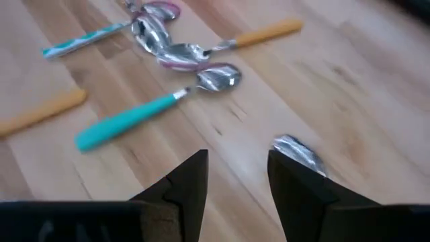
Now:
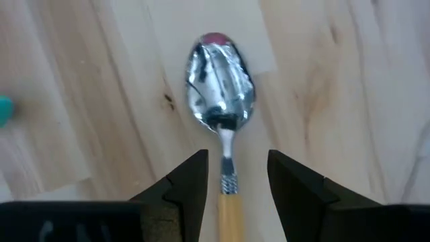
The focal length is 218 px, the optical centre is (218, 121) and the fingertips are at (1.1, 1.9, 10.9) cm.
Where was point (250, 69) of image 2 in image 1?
[302, 141]
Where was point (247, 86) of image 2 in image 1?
[309, 153]
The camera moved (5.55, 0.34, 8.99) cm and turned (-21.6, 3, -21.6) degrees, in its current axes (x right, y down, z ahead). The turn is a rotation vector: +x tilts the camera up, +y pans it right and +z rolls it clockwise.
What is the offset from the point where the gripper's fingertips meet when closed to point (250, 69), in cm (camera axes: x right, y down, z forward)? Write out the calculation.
In image 1: (302, 141)
Lens distortion: small
Without the rotation = (302, 141) rotated by (21.6, -3, 21.6) degrees = (292, 87)
Shift in x = 292 - 250 = 42 px
Pixels from centre = 292 - 218 = 74 px
Depth = (focal length * move right - pixels from centre * move ahead) / shift = (218 * 5.55 - 74 * 8.99) / 42 = (1209.9 - 665.26) / 42 = 544.64 / 42 = 13.0 cm
Right of the camera = (x - centre x) * depth / focal length = (250 - 218) * 13.0 / 218 = 1.9 cm
Down from the camera = (y - centre y) * depth / focal length = (69 - 121) * 13.0 / 218 = -3.1 cm
From the fingertips = (right, down, depth) - fingertips = (1.9, -3.1, 13.0) - (1.1, 1.9, 10.9) = (0.8, -5.0, 2.1) cm
Would the fingertips close on that exact spot? no
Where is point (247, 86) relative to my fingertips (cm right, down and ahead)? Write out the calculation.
In image 1: (309, 153)
Lens distortion: small
Without the rotation = (309, 153) rotated by (21.6, -3, 21.6) degrees = (293, 101)
Shift in x = 293 - 247 = 46 px
Pixels from centre = 293 - 218 = 75 px
Depth = (focal length * move right - pixels from centre * move ahead) / shift = (218 * 5.55 - 75 * 8.99) / 46 = (1209.9 - 674.25) / 46 = 535.65 / 46 = 11.6 cm
Right of the camera = (x - centre x) * depth / focal length = (247 - 218) * 11.6 / 218 = 1.5 cm
Down from the camera = (y - centre y) * depth / focal length = (86 - 121) * 11.6 / 218 = -1.9 cm
From the fingertips = (right, down, depth) - fingertips = (1.5, -1.9, 11.6) - (1.1, 1.9, 10.9) = (0.4, -3.8, 0.7) cm
Would the fingertips close on that exact spot? no
